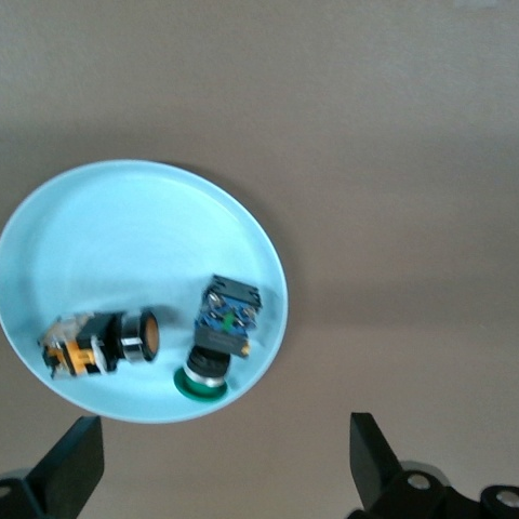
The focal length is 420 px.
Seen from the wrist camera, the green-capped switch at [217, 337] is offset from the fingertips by 1.4 centimetres to the left.
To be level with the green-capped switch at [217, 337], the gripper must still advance 9.9 centimetres.
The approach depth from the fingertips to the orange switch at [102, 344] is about 8.9 centimetres.
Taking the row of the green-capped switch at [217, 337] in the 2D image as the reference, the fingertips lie below it.
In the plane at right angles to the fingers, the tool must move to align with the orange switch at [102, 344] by 8.3 centimetres to the left and 0.6 centimetres up.
